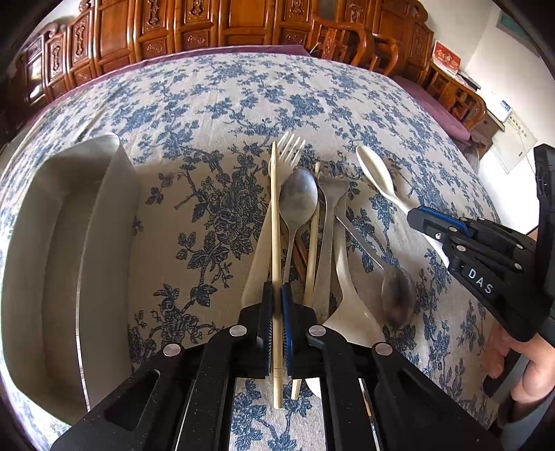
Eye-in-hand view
1. In this image, which is closer: the spot at pixel column 255, row 61 or the spot at pixel column 226, row 348? Answer in a sentence.
Of the spot at pixel column 226, row 348 and the spot at pixel column 255, row 61, the one nearer the lens is the spot at pixel column 226, row 348.
2. Looking at this photo, is the spot at pixel column 313, row 170 or the spot at pixel column 181, row 376 farther from where the picture was taken? Answer in a sentence.
When the spot at pixel column 313, row 170 and the spot at pixel column 181, row 376 are compared by camera distance, the farther is the spot at pixel column 313, row 170.
3. Give an estimate of the distance between the spot at pixel column 255, row 61 and the spot at pixel column 226, row 348. Measure in mm. A rough figure will do. Answer in a sentence.
The spot at pixel column 255, row 61 and the spot at pixel column 226, row 348 are 484 millimeters apart.
